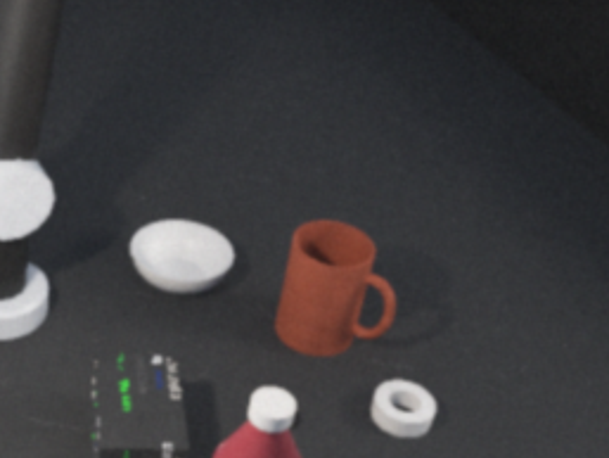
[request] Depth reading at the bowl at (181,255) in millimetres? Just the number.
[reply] 1240
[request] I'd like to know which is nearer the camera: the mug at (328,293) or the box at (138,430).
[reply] box
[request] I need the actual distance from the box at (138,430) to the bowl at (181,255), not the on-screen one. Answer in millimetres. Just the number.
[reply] 345
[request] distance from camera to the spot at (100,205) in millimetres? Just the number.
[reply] 1304
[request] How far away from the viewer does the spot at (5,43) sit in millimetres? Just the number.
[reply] 935
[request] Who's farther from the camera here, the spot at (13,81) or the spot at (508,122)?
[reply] spot at (508,122)
